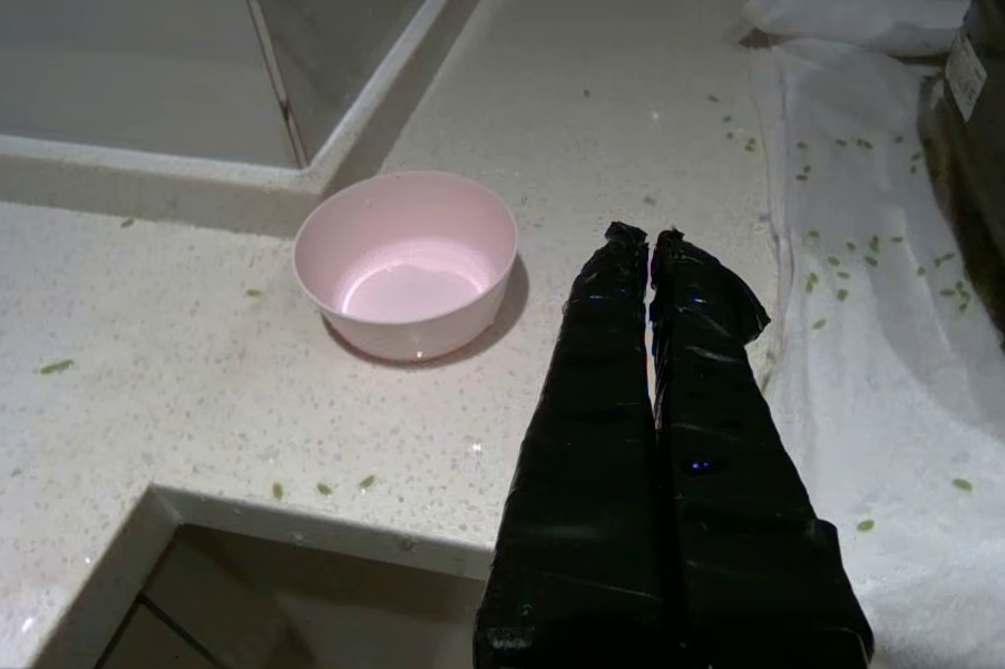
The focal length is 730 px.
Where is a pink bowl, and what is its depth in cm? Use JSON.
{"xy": [405, 248], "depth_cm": 43.9}
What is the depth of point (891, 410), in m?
0.38
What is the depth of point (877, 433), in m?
0.36
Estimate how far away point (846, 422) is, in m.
0.37
